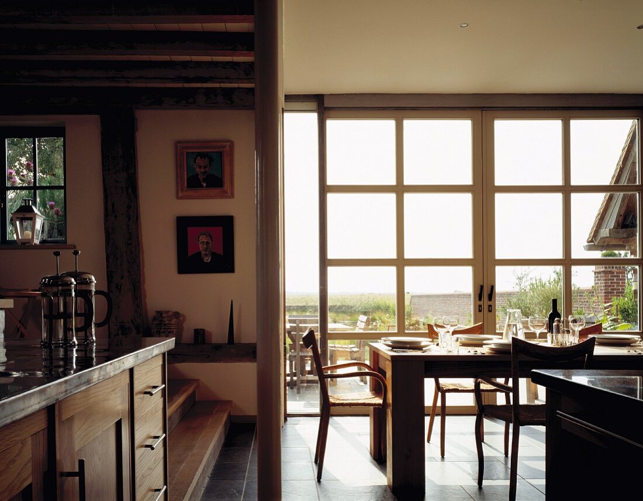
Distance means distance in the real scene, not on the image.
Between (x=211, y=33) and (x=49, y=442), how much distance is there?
10.2ft

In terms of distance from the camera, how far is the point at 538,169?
4.95 meters

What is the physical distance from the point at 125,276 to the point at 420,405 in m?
2.71

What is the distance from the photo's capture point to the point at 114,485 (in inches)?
60.5

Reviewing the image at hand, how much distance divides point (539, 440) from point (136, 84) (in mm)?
4215

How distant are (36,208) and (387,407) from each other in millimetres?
3567

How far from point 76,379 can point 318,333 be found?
3759 millimetres

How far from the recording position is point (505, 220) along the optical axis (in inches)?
194

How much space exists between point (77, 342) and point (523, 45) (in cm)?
362

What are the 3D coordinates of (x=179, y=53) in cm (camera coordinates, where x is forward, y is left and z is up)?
(354, 99, 137)

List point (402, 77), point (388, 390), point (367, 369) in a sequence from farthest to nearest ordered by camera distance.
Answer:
point (402, 77) → point (367, 369) → point (388, 390)

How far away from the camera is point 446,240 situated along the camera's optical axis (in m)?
4.91

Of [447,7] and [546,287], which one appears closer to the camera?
[447,7]

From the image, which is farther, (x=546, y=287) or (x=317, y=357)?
(x=546, y=287)

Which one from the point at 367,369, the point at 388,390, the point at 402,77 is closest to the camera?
the point at 388,390

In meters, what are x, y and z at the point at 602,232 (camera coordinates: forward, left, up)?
(4.95, -2.73, 0.18)

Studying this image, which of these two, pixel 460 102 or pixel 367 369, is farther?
pixel 460 102

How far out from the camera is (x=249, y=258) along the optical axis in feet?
14.8

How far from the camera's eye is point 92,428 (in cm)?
132

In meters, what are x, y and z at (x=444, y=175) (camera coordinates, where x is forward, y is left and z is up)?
(4.94, -1.19, 0.73)

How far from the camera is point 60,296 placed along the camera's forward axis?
169 cm

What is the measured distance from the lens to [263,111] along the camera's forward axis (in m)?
2.61

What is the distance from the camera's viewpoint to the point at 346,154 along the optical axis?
4.90 meters
